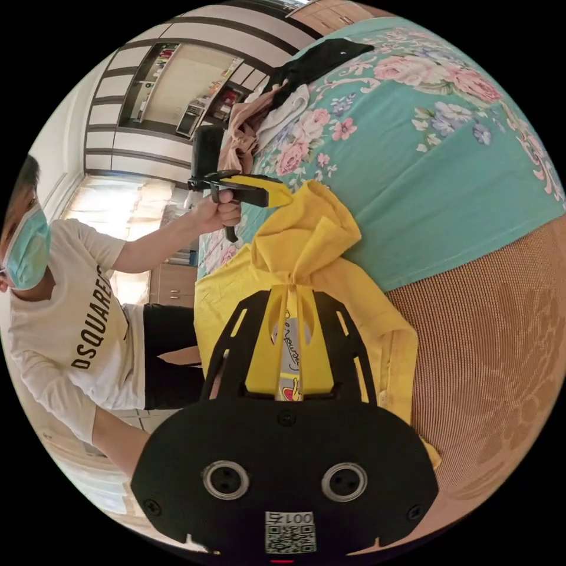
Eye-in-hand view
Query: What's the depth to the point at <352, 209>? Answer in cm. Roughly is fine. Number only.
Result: 22
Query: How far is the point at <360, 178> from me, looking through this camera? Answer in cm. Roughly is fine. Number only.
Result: 21
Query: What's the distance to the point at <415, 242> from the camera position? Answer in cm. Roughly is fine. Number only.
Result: 16
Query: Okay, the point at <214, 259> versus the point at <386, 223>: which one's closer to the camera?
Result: point at <386, 223>
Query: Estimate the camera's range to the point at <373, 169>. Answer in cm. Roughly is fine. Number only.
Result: 19
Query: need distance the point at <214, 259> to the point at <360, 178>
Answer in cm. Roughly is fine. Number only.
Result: 62
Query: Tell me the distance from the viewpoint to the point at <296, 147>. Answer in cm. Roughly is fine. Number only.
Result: 31
